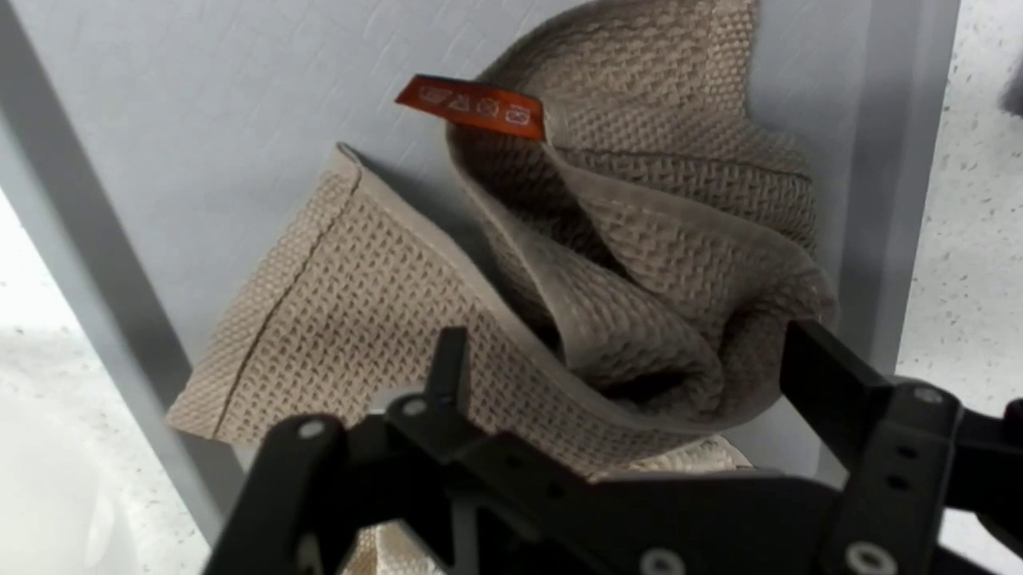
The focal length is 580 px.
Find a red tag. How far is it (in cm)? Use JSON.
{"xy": [467, 102], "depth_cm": 16.1}
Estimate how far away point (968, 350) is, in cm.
27.4
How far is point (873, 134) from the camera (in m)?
0.212
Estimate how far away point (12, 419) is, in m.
0.203
